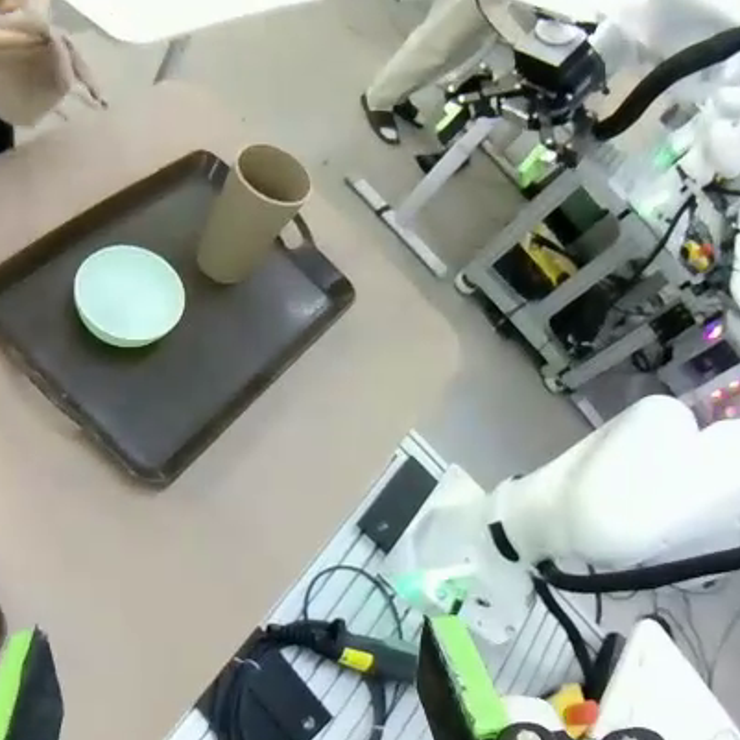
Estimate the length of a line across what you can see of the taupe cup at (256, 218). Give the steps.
Actual size: about 7.4 cm
Endpoints: (216, 199), (279, 230)
Apparent size = sqrt((279 - 216)^2 + (230 - 199)^2) = 70 px
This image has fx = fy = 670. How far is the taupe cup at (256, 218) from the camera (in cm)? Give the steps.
Depth = focal length * actual size / apparent size = 670 * 7.4 / 70 = 70.8 cm
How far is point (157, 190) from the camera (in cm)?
78.0
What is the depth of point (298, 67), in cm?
245.7
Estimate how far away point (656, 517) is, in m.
0.610
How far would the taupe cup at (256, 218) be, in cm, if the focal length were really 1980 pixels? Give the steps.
Depth = focal length * actual size / apparent size = 1980 * 7.4 / 70 = 209.3 cm
